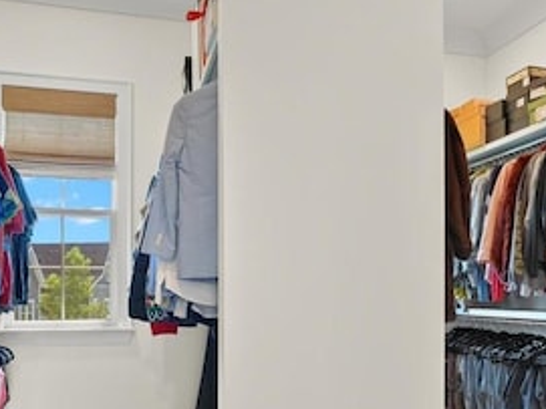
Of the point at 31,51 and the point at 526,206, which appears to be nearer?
the point at 526,206

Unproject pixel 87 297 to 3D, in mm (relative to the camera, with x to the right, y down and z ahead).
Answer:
(-1077, 551, 3389)

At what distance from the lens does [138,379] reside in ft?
10.8

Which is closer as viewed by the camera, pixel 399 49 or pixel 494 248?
pixel 399 49

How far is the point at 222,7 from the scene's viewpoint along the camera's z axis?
182 cm

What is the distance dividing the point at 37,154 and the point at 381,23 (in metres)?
2.25

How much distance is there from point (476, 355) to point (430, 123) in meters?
1.82

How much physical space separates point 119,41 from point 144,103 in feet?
1.24

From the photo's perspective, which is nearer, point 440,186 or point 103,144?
point 440,186

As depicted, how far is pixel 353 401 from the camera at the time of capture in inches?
68.8

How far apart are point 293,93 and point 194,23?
106 cm

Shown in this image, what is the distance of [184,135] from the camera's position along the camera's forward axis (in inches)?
75.9

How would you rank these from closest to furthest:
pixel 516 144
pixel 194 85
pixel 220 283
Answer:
pixel 220 283, pixel 194 85, pixel 516 144

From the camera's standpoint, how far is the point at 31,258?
338 cm

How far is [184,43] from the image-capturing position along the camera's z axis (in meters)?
3.69

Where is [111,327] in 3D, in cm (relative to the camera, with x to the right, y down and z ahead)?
(-92, 71, 331)

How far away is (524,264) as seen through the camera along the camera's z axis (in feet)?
9.38

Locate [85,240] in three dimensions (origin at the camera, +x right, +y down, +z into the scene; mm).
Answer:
(-1095, 228, 3459)

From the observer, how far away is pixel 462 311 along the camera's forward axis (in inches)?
151

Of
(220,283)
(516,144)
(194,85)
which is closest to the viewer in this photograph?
(220,283)

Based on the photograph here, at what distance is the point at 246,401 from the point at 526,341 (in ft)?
7.14

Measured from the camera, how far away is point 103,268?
3.44m

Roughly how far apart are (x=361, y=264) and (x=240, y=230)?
1.30ft
